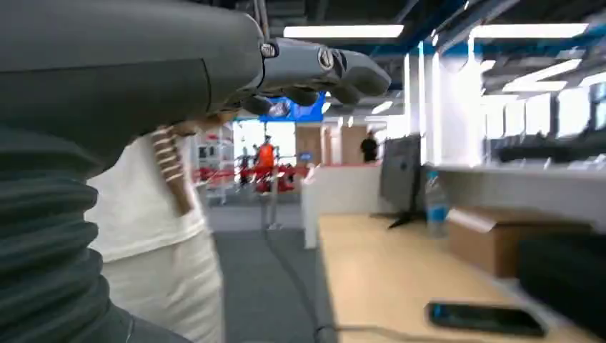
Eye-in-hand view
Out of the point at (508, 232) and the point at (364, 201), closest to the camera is the point at (508, 232).
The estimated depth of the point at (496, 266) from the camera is 0.658 m.
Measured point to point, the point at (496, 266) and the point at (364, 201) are 0.889 m apart.
